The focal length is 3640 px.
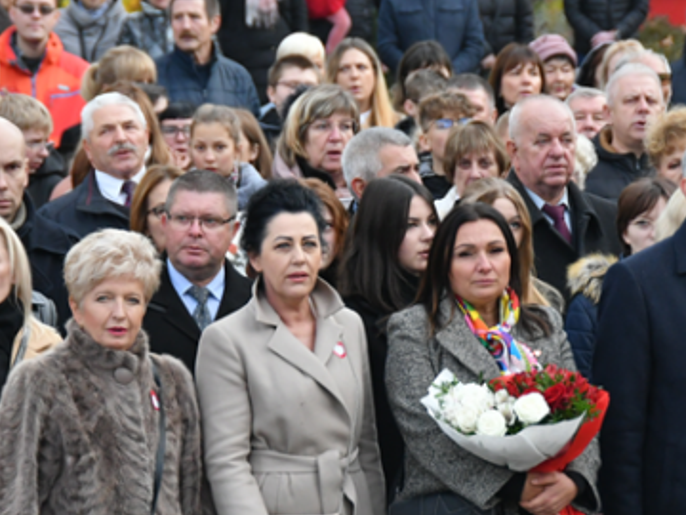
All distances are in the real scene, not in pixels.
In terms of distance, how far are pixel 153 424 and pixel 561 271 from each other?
445 centimetres

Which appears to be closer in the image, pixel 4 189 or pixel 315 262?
pixel 315 262

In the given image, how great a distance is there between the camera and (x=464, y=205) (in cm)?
1271

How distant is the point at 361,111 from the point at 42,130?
3.04 m

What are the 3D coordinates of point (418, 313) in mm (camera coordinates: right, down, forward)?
(258, 193, 12501)

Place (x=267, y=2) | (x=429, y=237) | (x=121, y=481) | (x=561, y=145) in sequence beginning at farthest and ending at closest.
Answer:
1. (x=267, y=2)
2. (x=561, y=145)
3. (x=429, y=237)
4. (x=121, y=481)

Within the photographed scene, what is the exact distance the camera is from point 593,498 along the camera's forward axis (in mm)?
12252

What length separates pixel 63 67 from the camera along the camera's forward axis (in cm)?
2325

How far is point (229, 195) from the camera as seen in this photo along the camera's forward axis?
1380cm

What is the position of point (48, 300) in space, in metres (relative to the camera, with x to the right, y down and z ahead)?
(-1.11, 0.16, 13.68)

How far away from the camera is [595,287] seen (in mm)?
14214

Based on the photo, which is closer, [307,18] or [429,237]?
[429,237]

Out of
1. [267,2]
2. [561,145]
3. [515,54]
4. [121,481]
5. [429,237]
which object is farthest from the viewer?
[267,2]

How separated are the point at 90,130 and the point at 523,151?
2151 millimetres

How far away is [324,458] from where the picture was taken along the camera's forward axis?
12038mm

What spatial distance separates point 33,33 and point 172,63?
986 mm

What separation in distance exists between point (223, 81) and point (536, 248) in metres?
7.56

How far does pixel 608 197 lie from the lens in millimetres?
18349

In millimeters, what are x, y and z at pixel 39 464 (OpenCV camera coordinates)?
(-955, 650, 11458)

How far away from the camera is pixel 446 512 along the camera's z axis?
11951 millimetres

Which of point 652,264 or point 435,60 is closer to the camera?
point 652,264

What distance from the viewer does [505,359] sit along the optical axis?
1232cm

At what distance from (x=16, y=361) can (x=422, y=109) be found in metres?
7.07
